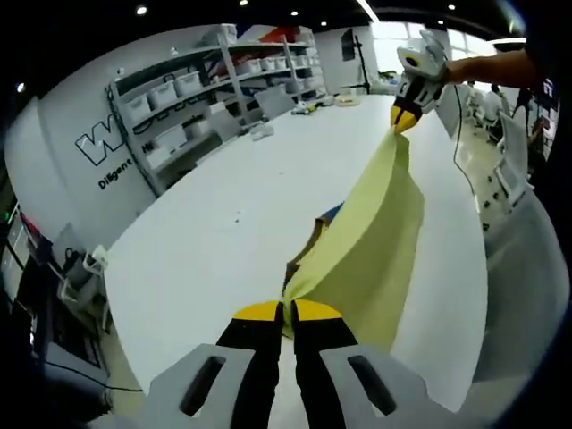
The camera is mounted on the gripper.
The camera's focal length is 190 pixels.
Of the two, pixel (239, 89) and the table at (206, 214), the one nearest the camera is the table at (206, 214).
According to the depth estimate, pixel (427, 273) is 0.250m from the camera.
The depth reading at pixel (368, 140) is 0.673m.
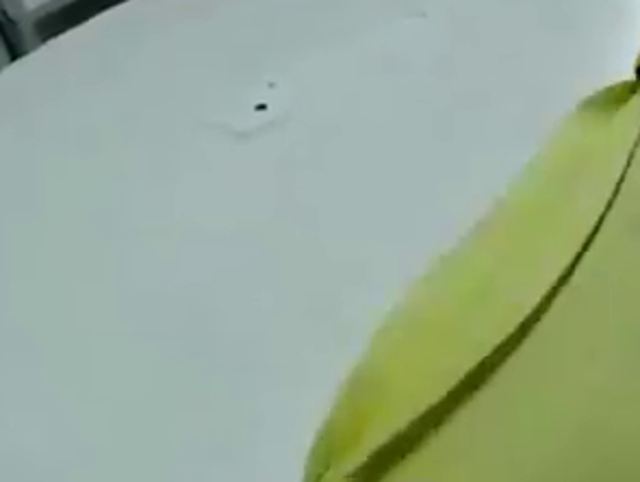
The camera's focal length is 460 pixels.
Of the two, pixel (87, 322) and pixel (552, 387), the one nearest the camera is pixel (552, 387).
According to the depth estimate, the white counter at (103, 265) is 0.229m from the camera.
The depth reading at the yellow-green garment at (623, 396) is 0.135m.
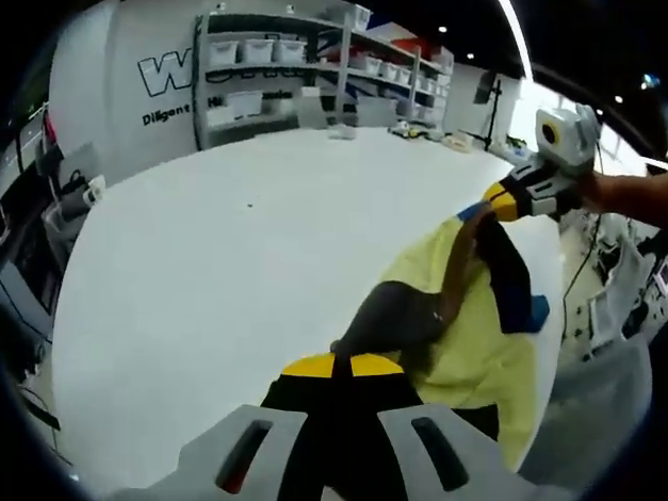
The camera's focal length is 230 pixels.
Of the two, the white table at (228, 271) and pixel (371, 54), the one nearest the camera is the white table at (228, 271).
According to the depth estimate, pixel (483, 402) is 0.152m from the camera.
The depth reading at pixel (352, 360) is 0.094m.
